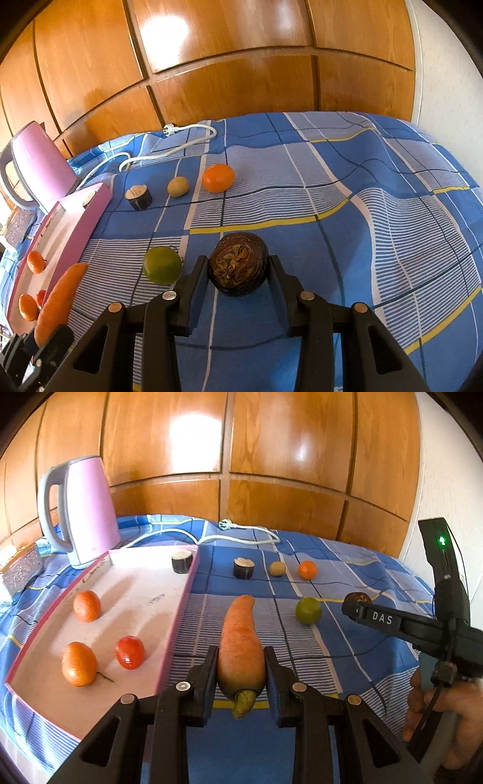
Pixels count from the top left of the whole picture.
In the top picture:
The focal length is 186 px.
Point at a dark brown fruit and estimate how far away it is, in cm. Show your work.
Location: (239, 266)
Endpoints: (208, 261), (267, 266)
Size in pixels = sqrt((267 - 208)^2 + (266 - 261)^2) = 59 px
Physical size: about 3.6 cm
Distance = focal length * physical size / size in pixels = 186 * 3.6 / 59 = 11.3 cm
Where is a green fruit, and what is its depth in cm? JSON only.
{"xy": [162, 265], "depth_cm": 13.4}
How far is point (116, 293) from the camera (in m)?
0.141
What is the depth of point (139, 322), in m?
0.063
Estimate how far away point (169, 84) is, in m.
0.339
